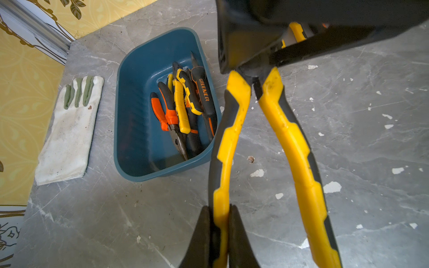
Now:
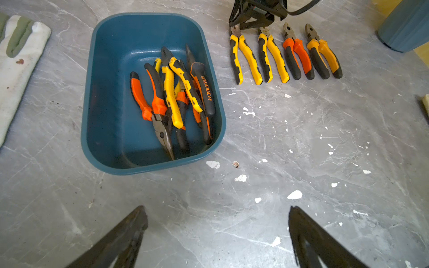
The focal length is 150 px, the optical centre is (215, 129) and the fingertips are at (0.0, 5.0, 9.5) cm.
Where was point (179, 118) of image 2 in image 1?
[185, 124]
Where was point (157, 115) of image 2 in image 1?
[171, 125]
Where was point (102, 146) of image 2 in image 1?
[131, 159]
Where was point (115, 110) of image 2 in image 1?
[143, 127]
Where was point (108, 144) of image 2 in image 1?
[137, 156]
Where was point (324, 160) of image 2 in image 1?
[378, 138]
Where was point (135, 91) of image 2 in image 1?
[155, 108]
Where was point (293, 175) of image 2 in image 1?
[326, 163]
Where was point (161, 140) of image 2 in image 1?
[176, 146]
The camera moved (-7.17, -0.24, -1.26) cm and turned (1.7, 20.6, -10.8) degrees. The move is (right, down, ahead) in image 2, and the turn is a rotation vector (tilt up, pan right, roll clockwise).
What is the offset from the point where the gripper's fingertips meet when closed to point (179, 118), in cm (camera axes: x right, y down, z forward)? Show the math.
Match in image 1: (185, 124)
Lens distortion: small
With the camera's turn undone = (185, 124) rotated by (-1.7, -20.6, 10.8) degrees = (123, 116)
Parallax in x = 123 - 179 = -56 px
Pixels from centre = 123 - 215 = -92 px
Depth = (focal length * move right - pixels from centre * move ahead) / parallax = (150 * (-7.17) - (-92) * (-1.26)) / (-56) = (-1075.5 - 115.92) / (-56) = -1191.42 / (-56) = 21.3 cm
Right of the camera = (x - centre x) * depth / focal length = (179 - 215) * 21.3 / 150 = -5.1 cm
Down from the camera = (y - centre y) * depth / focal length = (118 - 129) * 21.3 / 150 = -1.6 cm
From the fingertips = (right, down, depth) - fingertips = (-5.1, -1.6, 21.3) - (0.0, 5.0, 9.5) = (-5.1, -6.6, 11.8) cm
Between the fingers? no
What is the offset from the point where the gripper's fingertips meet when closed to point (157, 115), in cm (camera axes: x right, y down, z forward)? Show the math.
Match in image 1: (171, 125)
Lens distortion: small
With the camera's turn undone = (171, 125) rotated by (-1.7, -20.6, 10.8) degrees = (104, 114)
Parallax in x = 104 - 157 = -53 px
Pixels from centre = 104 - 215 = -111 px
Depth = (focal length * move right - pixels from centre * move ahead) / parallax = (150 * (-7.17) - (-111) * (-1.26)) / (-53) = (-1075.5 - 139.86) / (-53) = -1215.36 / (-53) = 22.9 cm
Right of the camera = (x - centre x) * depth / focal length = (157 - 215) * 22.9 / 150 = -8.9 cm
Down from the camera = (y - centre y) * depth / focal length = (115 - 129) * 22.9 / 150 = -2.1 cm
From the fingertips = (right, down, depth) - fingertips = (-8.9, -2.1, 22.9) - (0.0, 5.0, 9.5) = (-8.9, -7.1, 13.4) cm
Between the fingers? no
